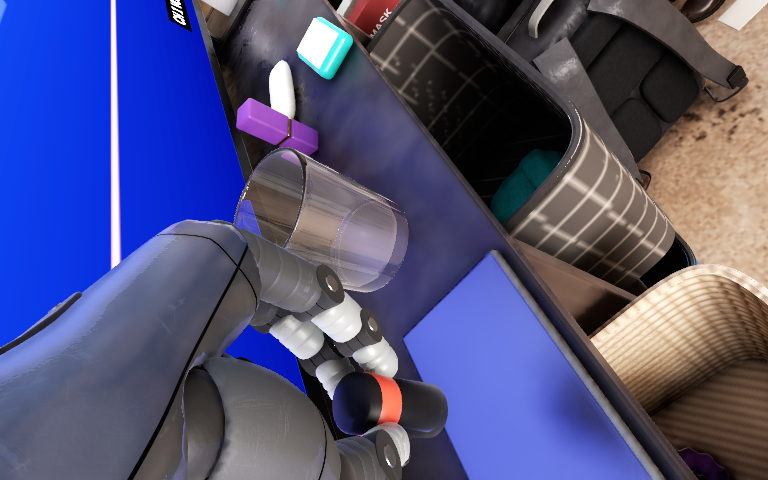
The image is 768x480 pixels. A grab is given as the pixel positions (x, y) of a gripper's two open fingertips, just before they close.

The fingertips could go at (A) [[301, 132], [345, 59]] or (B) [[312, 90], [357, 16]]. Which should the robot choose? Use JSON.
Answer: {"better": "B", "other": "finger_hits_object"}

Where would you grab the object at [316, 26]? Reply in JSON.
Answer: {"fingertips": [[311, 81], [345, 19]]}

